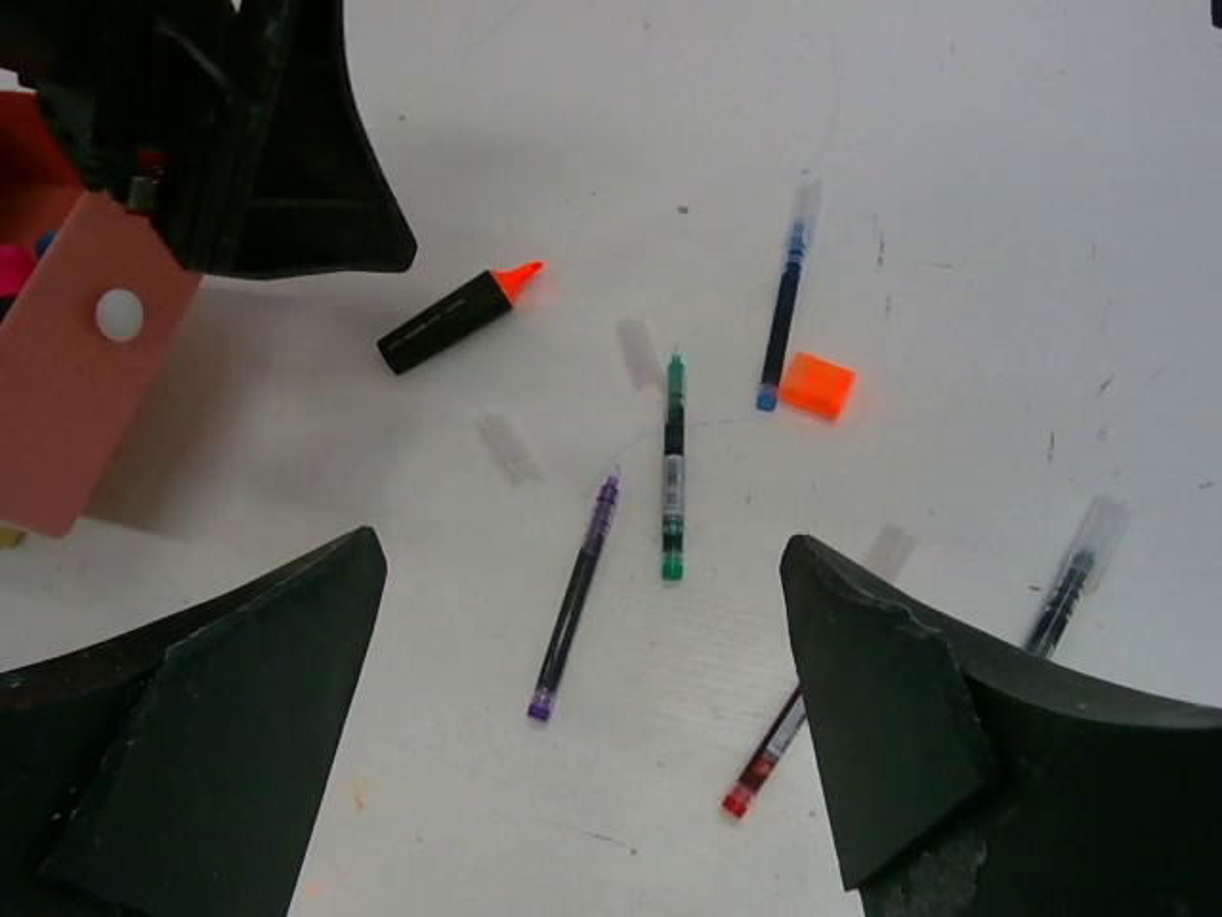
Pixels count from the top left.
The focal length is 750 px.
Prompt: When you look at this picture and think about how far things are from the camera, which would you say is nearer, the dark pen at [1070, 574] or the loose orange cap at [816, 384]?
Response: The dark pen.

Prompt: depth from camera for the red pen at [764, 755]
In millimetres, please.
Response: The depth is 300 millimetres.

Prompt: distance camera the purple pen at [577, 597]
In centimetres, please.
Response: 33.8 centimetres, roughly.

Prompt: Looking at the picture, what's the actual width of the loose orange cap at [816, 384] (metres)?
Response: Just about 0.034 metres.

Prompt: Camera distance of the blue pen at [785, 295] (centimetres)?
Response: Approximately 38.8 centimetres.

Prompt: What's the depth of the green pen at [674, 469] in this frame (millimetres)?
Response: I'd estimate 354 millimetres.

